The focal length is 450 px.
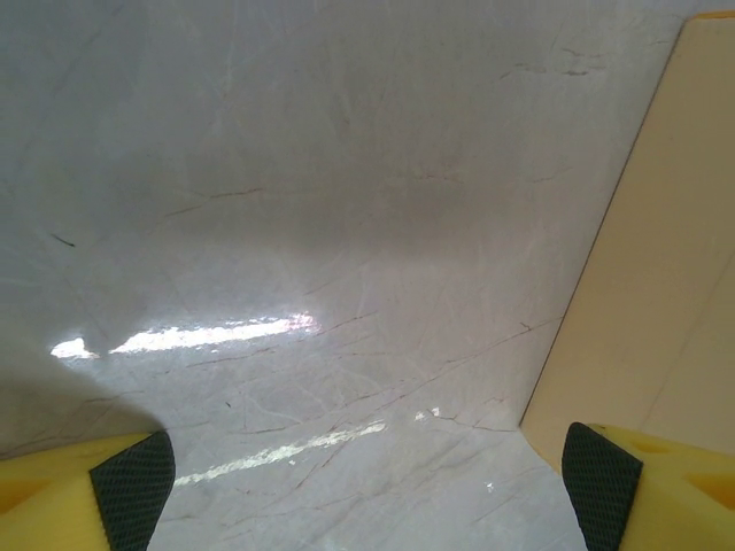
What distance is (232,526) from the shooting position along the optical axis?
0.369ft

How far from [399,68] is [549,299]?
3.90 inches

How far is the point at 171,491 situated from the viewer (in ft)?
0.320

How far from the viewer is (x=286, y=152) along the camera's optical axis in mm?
80

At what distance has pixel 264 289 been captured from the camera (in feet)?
0.293

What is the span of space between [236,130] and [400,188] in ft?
0.124

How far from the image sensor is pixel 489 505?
0.648 feet

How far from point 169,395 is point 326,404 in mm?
39

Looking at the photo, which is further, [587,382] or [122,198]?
[587,382]

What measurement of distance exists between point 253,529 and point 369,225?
86mm

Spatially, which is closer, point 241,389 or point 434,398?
point 241,389

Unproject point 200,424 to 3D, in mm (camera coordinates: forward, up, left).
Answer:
(94, -31, 34)

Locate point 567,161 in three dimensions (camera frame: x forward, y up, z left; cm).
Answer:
(12.6, 3.3, -5.8)

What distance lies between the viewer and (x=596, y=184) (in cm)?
13.8

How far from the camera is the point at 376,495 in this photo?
14.3 centimetres

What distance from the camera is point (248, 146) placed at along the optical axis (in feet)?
0.249

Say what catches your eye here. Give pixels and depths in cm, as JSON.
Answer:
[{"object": "worktop", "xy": [288, 172], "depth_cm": 8.2}, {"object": "paper box", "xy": [643, 288], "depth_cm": 13.9}]

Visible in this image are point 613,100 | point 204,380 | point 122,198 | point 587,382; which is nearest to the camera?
point 122,198
